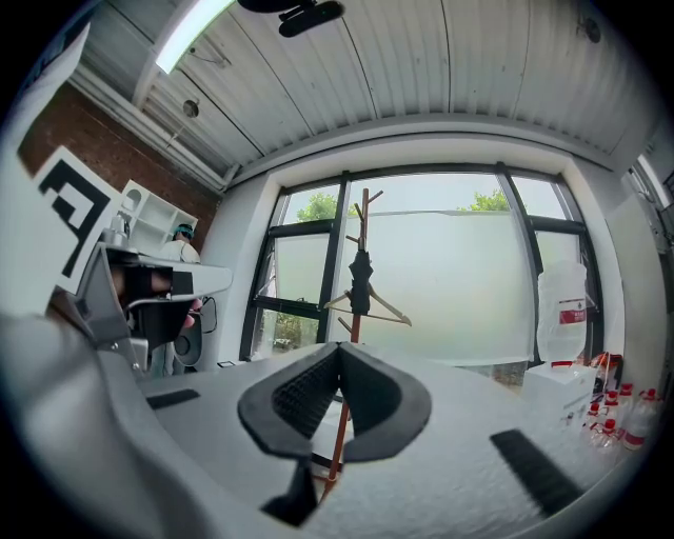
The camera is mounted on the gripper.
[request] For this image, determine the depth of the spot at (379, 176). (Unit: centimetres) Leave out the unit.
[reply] 147.4
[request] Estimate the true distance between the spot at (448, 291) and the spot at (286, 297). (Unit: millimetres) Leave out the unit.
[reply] 1454
